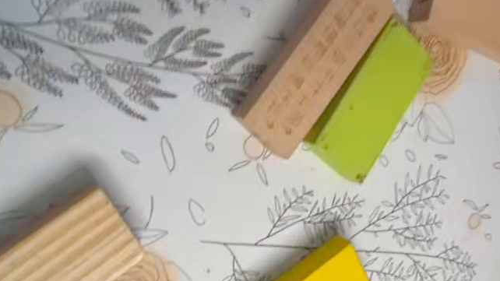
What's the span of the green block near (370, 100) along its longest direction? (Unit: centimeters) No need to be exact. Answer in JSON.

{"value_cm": 6}

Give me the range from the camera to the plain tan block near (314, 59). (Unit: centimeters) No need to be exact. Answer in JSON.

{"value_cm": 20}

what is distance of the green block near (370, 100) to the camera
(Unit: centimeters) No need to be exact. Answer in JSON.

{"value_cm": 22}

